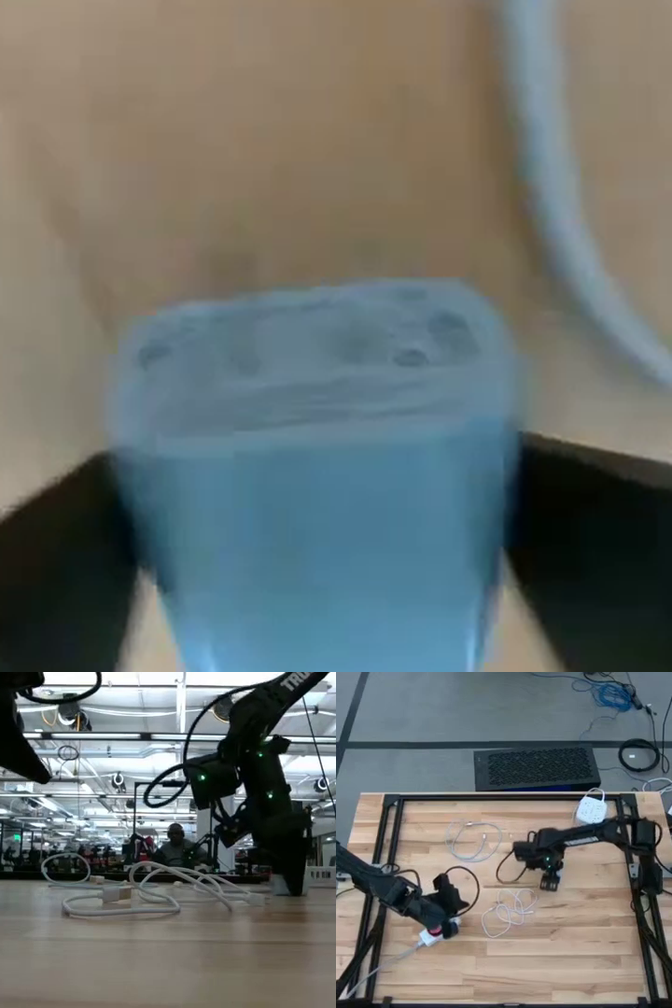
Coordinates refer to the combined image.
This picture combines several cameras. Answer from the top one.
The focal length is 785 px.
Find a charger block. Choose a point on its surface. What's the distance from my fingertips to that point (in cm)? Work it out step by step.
Where the fingertips would meet: at (310, 462), depth ≈ 10.9 cm
Charger block: at (317, 470), depth ≈ 8.2 cm
Forward = object depth - fingertip depth = 8.2 - 10.9 = -2.7 cm
Right of the fingertips ≈ -0.2 cm
Down from the fingertips ≈ -0.4 cm
Total distance = √(forward² + right² + down²) = √((-2.7)² + (-0.2)² + (-0.4)²) = 2.7 cm
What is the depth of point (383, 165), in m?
0.09
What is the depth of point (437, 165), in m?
0.09
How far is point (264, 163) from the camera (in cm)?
8.8
